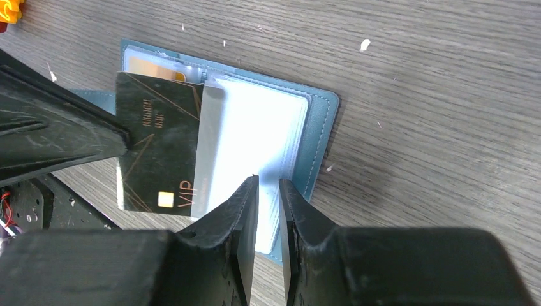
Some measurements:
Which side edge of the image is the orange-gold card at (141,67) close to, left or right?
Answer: left
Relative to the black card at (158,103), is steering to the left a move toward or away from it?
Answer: toward
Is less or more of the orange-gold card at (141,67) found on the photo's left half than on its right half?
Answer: more
